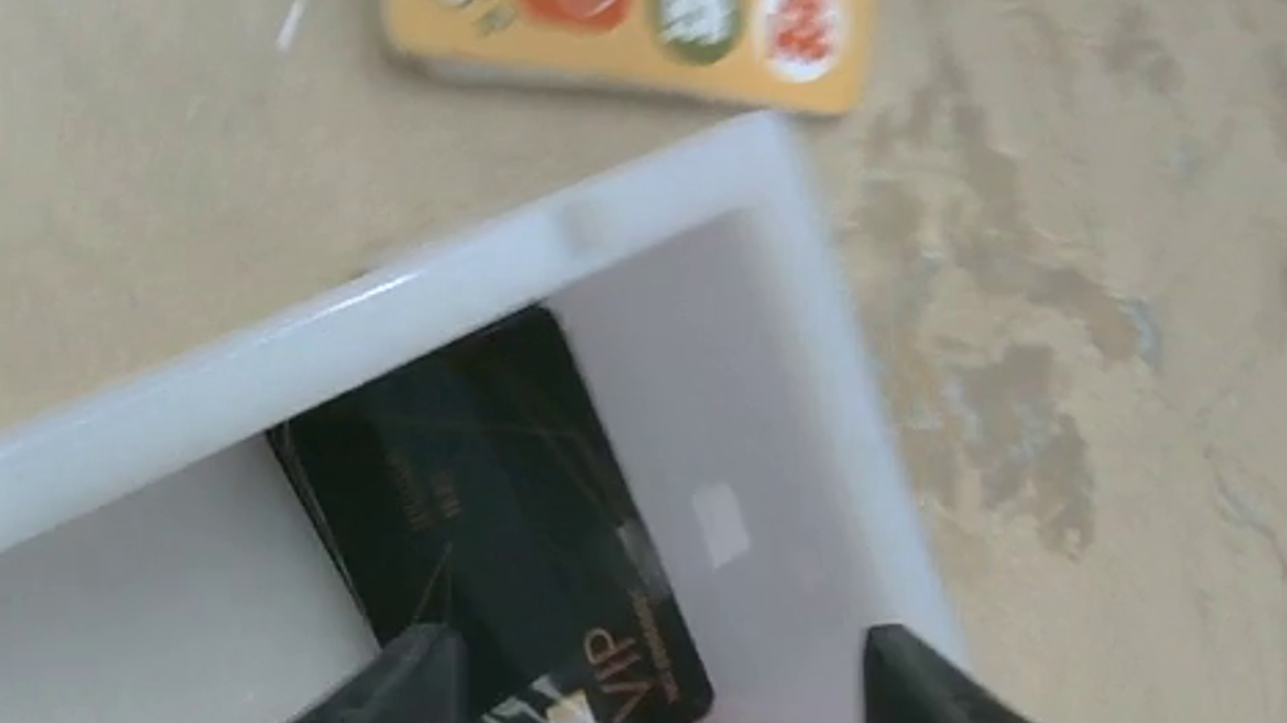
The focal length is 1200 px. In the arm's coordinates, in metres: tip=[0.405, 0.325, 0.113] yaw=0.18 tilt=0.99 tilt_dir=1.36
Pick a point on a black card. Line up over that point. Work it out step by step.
Black card: at (449, 465)
Spot straight below the gripper: (451, 606)
Gap right in the picture ≈ -0.002 m
Gap up in the picture ≈ 0.025 m
Picture right, in the arm's axes = (cos(yaw), sin(yaw)) = (cos(0.18), sin(0.18)) = (0.984, 0.179)
Picture up, in the arm's axes = (-sin(yaw), cos(yaw)) = (-0.179, 0.984)
Move = gap right × picture right + gap up × picture up = -0.002 × (0.984, 0.179) + 0.025 × (-0.179, 0.984) = (-0.006, 0.024) m
Target = tip + move = (0.405, 0.325) + (-0.006, 0.024) = (0.399, 0.349) m
Length of the move = √((-0.006)² + 0.024²) = 0.025 m
Already lined up (within 0.02 m)? 0.025 ≥ 0.02, so no
